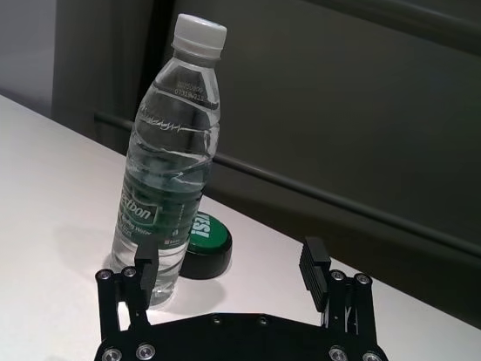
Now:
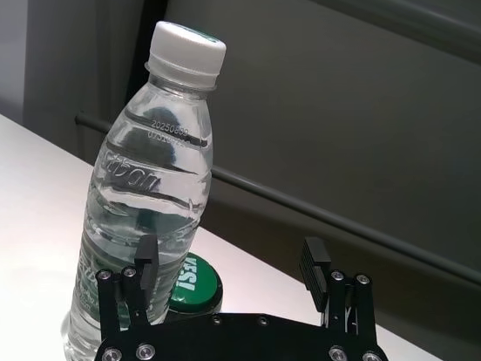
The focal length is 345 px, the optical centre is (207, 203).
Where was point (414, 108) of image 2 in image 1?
[405, 93]
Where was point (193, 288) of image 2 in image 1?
[207, 235]
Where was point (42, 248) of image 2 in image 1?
[80, 212]
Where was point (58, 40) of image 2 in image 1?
[80, 44]
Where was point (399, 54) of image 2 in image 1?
[388, 44]
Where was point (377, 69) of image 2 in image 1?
[368, 59]
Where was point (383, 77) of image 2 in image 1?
[374, 66]
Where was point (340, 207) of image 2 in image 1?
[341, 190]
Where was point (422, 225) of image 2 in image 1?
[419, 204]
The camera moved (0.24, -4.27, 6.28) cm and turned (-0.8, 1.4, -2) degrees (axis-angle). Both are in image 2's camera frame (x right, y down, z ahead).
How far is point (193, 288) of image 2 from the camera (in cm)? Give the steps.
Same point in image 1: (207, 235)
Lens distortion: small
With the camera's turn undone = (207, 235) rotated by (0.8, -1.4, 2) degrees = (198, 230)
Shift in y = 230 - 288 = -58 px
Pixels from centre = 230 - 203 = 27 px
Depth = (focal length × move down - pixels from centre × move ahead) / shift = (345 × (-4.27) - 27 × 6.28) / (-58) = (-1473.15 - 169.56) / (-58) = -1642.71 / (-58) = 28.3 cm
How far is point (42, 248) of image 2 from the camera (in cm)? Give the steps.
Same point in image 1: (80, 212)
Lens distortion: small
With the camera's turn undone = (80, 212) rotated by (0.8, -1.4, 2) degrees = (70, 203)
Shift in y = 203 - 248 = -45 px
Pixels from centre = 203 - 203 = 0 px
Depth = (focal length × move down - pixels from centre × move ahead) / shift = (345 × (-4.27) - 0 × 6.28) / (-45) = (-1473.15 - 0) / (-45) = -1473.15 / (-45) = 32.7 cm
